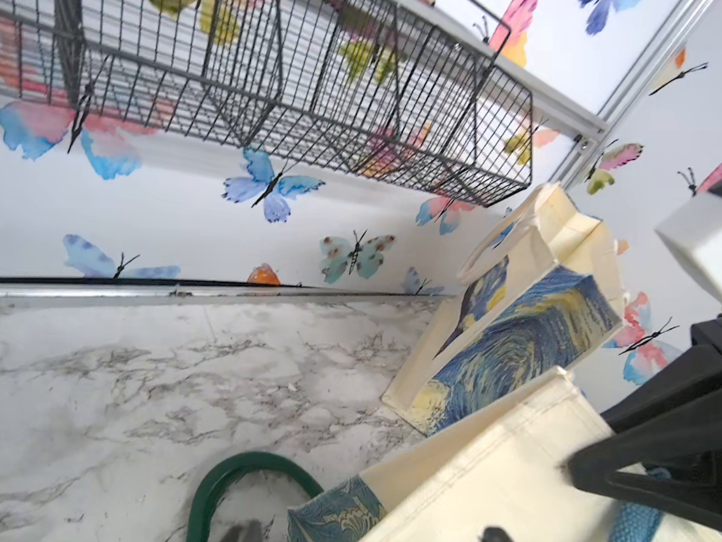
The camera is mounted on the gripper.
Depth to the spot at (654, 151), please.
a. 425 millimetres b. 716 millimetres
b
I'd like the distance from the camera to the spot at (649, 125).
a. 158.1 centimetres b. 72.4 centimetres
b
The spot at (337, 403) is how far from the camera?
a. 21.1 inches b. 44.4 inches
a
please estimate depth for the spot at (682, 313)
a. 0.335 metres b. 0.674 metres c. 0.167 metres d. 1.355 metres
b
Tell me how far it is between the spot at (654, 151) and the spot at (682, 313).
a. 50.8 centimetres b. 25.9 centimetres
b
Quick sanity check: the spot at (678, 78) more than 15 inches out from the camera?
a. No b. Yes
b
